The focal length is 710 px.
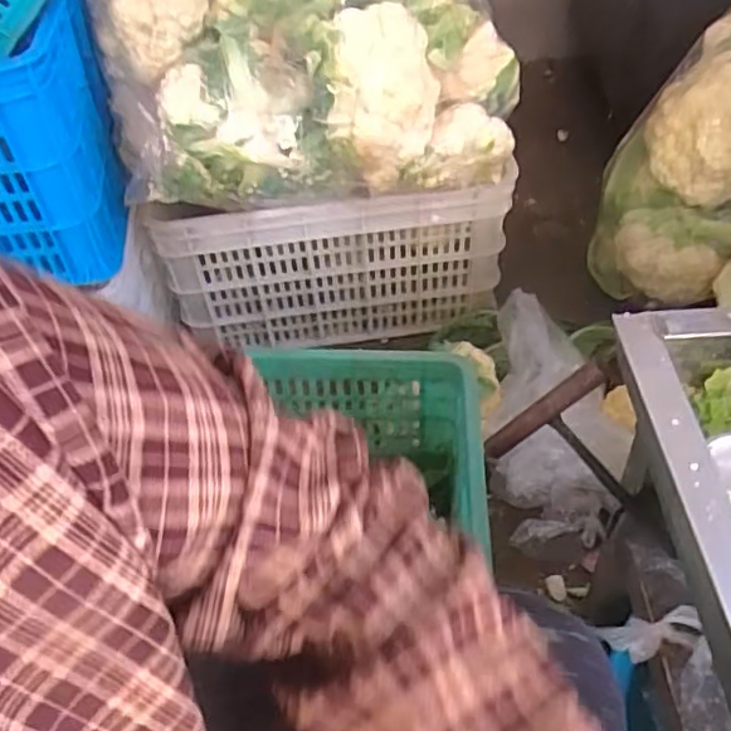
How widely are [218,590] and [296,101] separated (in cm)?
69.6

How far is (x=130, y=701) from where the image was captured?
216 mm

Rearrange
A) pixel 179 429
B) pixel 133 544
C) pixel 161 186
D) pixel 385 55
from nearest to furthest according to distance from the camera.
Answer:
pixel 133 544, pixel 179 429, pixel 385 55, pixel 161 186

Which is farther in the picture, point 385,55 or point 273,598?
point 385,55

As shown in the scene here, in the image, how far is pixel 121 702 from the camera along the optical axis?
0.701 feet

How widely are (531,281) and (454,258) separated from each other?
240 mm

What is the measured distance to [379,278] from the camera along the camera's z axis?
109.7 cm

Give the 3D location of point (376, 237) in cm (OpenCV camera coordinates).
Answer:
(1.6, -18.0, 103.3)

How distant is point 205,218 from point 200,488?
0.794m

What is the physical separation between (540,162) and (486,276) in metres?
0.411

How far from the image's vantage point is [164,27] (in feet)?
2.751

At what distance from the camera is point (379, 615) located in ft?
0.912

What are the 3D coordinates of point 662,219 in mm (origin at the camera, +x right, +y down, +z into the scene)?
(411, -199, 1007)

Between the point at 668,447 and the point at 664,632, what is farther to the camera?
the point at 664,632

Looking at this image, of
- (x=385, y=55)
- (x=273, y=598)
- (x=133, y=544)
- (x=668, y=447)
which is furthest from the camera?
(x=385, y=55)

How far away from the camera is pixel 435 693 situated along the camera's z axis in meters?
0.255

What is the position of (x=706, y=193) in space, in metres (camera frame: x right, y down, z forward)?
(0.449, -0.225, 0.962)

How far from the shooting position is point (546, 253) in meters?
1.264

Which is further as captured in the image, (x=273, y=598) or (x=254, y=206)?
(x=254, y=206)

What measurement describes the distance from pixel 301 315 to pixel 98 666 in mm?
944

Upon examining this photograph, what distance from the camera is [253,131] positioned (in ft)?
2.754

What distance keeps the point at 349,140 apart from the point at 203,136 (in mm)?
166

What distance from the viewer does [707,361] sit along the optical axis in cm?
55.6
